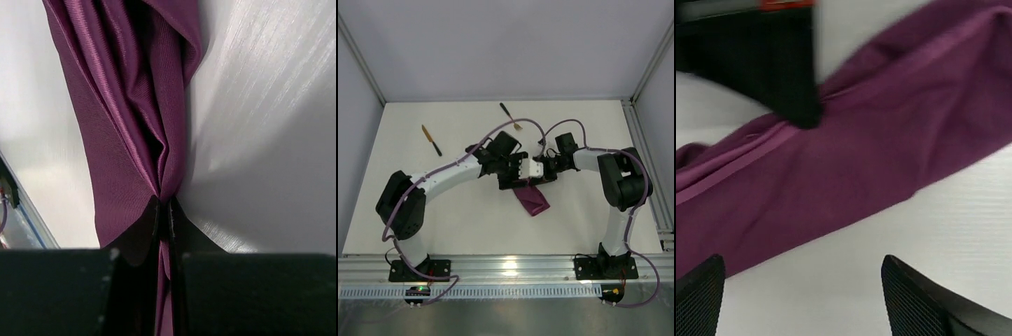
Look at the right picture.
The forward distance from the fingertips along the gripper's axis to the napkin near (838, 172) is 7.9 cm.
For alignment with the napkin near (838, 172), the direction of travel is right.
